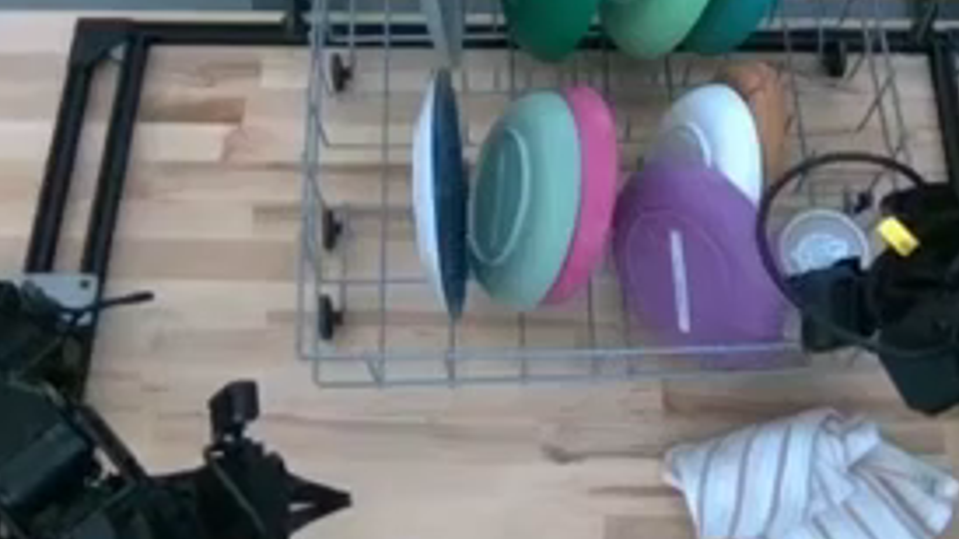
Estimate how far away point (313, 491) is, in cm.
83.8
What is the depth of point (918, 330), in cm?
66.1
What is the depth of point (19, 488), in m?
0.687
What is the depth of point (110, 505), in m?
0.703
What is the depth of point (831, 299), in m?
0.730
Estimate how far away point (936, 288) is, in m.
0.742
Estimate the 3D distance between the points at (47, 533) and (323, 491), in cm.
20.9
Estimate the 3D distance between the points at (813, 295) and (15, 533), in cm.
52.8
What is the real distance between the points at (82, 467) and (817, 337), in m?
0.481
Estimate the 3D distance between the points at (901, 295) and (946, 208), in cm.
6.7
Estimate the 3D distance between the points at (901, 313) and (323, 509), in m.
0.443
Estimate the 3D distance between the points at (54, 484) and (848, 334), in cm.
52.0
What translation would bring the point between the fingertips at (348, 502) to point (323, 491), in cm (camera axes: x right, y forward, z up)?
-1.5, -1.9, 1.3
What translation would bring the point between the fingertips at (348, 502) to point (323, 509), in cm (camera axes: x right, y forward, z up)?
-1.5, -2.4, 0.1
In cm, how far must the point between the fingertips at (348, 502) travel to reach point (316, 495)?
3.3
